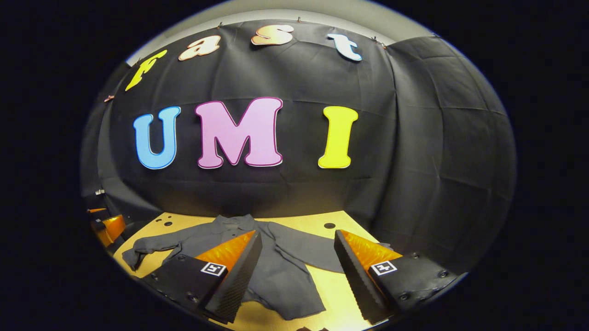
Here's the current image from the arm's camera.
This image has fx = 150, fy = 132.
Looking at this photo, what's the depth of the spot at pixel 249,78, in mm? Estimated at 435 mm.
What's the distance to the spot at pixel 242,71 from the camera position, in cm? Close to 41.6 cm.
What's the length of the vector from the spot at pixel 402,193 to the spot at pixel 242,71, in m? roughly 0.962 m
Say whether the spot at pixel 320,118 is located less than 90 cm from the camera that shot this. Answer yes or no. Yes.
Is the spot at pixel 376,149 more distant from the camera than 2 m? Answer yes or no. No.
